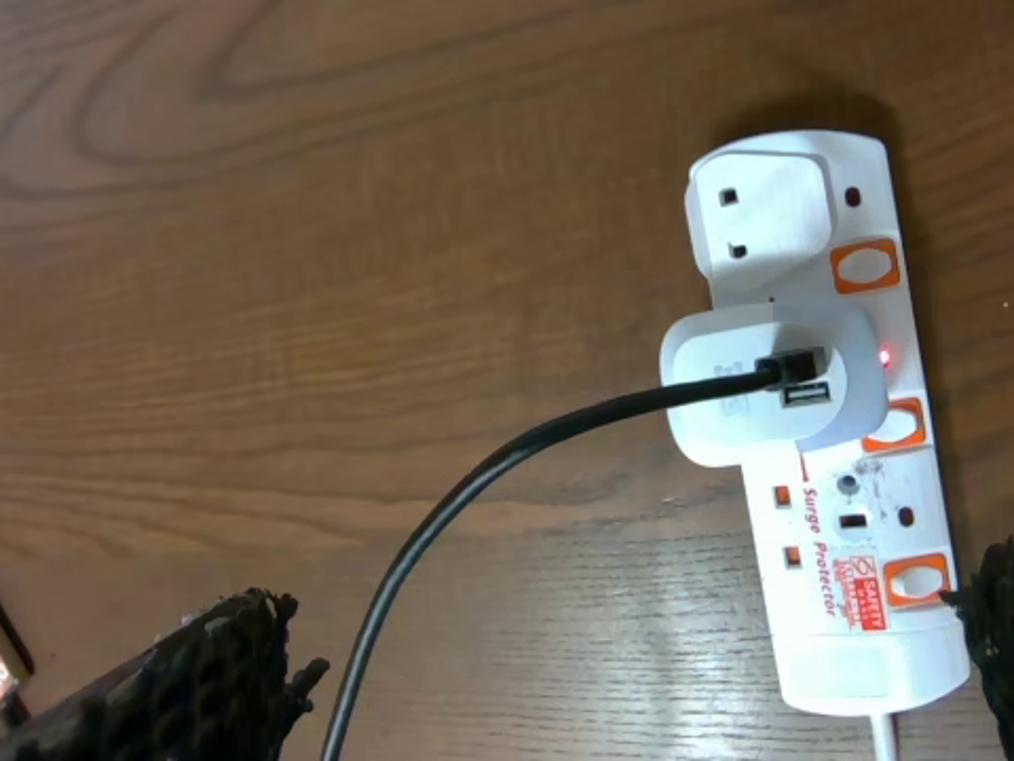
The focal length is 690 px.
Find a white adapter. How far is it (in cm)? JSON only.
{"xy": [791, 212], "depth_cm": 23.0}
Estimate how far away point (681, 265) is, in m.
0.274
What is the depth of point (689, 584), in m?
0.287
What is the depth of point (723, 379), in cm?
20.6
